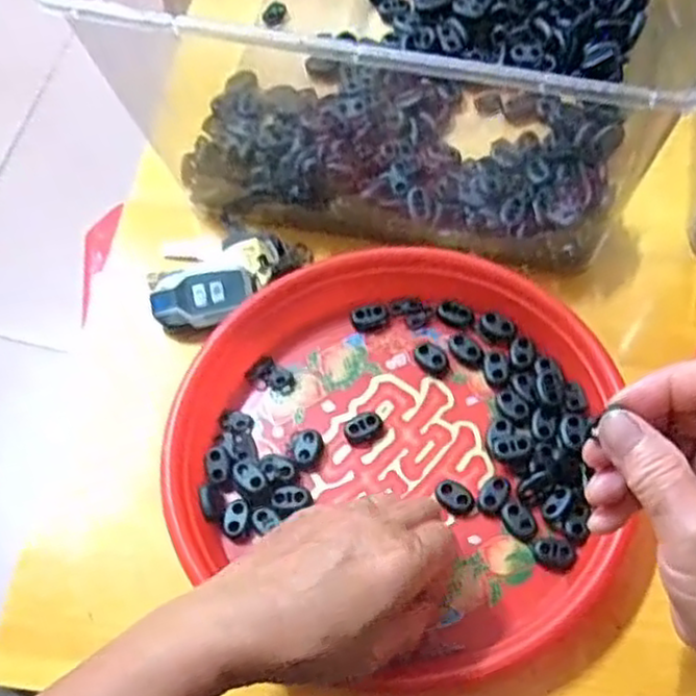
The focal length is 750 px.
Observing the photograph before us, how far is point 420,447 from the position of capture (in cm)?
41.0

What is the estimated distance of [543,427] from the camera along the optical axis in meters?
0.402

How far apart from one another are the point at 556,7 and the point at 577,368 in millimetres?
258

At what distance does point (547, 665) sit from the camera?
1.118 ft

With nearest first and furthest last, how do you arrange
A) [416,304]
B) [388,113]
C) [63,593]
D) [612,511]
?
[612,511] → [63,593] → [416,304] → [388,113]

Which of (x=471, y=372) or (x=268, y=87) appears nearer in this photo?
(x=471, y=372)

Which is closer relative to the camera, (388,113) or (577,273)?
(577,273)

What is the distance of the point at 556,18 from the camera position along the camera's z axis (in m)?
0.541

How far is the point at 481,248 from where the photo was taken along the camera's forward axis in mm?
454

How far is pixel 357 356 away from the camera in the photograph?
442mm

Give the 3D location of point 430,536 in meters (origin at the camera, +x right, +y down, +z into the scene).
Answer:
(0.036, 0.084, 0.321)

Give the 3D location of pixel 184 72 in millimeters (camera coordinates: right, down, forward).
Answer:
(-101, -164, 554)

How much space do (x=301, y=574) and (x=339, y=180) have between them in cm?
24.9

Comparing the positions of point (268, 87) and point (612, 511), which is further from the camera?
point (268, 87)

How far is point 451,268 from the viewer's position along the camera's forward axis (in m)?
0.448

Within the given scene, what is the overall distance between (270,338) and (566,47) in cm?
27.4

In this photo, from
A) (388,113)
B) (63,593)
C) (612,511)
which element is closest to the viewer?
(612,511)

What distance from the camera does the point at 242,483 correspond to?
39.0 cm

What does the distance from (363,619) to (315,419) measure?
0.151 m

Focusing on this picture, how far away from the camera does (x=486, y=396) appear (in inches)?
16.55

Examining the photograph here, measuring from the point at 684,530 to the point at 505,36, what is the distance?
1.303 feet

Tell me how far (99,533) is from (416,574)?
201 millimetres

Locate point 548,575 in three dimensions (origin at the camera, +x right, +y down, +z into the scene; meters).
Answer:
(0.104, 0.119, 0.367)
